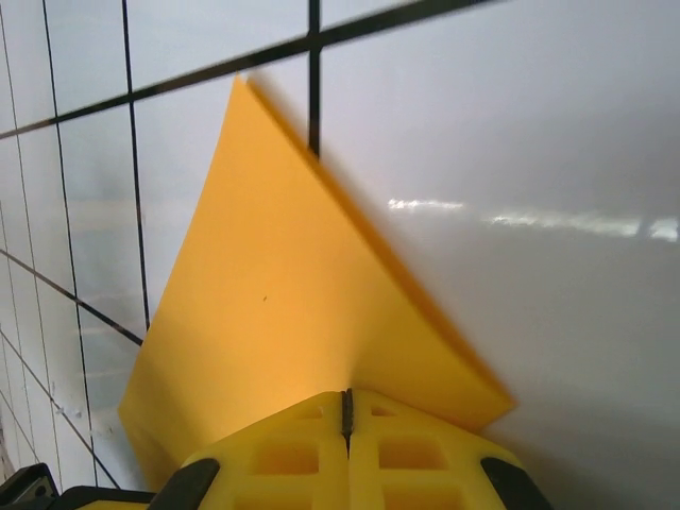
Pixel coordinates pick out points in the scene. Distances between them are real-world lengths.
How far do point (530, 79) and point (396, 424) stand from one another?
60mm

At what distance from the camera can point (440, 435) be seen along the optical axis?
2.76 inches

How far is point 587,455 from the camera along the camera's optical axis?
63 mm

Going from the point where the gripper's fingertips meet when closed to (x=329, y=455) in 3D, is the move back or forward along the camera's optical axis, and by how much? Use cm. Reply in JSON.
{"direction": "back", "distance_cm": 2.8}

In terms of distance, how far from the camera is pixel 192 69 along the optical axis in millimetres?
124

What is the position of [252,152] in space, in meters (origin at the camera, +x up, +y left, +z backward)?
(0.028, 0.023, -0.109)

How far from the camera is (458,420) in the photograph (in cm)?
7.7

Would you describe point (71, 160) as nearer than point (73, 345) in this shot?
Yes

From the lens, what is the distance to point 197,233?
0.441 ft

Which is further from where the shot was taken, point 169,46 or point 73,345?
point 73,345

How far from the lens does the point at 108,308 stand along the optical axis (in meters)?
0.204

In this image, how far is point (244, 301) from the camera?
121 millimetres

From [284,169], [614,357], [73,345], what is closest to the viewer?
[614,357]

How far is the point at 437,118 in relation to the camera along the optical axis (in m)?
0.073

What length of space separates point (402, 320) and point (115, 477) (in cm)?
23.6

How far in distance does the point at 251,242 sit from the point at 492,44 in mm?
75

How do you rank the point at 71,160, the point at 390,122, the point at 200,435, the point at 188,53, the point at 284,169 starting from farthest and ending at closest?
the point at 71,160 → the point at 200,435 → the point at 188,53 → the point at 284,169 → the point at 390,122

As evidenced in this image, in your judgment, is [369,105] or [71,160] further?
[71,160]

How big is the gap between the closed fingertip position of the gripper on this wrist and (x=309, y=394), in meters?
0.016

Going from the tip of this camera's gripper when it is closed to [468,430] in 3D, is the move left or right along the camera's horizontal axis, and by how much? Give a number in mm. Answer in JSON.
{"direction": "right", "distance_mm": 21}

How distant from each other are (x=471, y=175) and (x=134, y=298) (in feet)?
0.520

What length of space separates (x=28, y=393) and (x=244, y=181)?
42.3 centimetres

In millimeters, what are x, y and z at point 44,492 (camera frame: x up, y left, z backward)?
(-101, 128, -181)

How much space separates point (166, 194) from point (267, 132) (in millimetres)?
61

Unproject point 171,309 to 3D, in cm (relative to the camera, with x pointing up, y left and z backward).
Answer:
(-1.9, 6.2, -15.5)

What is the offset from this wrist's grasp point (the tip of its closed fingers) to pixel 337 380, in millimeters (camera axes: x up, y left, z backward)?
(6, 3, -5)

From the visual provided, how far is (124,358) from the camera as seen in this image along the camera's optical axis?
0.198 meters
